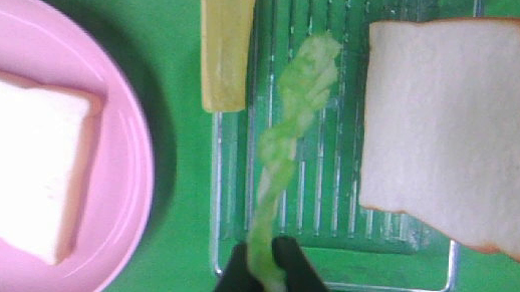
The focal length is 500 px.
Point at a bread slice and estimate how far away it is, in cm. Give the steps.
Location: (471, 144)
Endpoints: (468, 19), (468, 246)
Apparent size = 246 - 19 = 227 px
Real size: about 10.4 cm
Distance = focal length * real size / apparent size = 500 * 10.4 / 227 = 22.9 cm
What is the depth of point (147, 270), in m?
0.332
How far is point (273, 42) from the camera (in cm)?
30.6
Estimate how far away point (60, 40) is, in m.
0.303
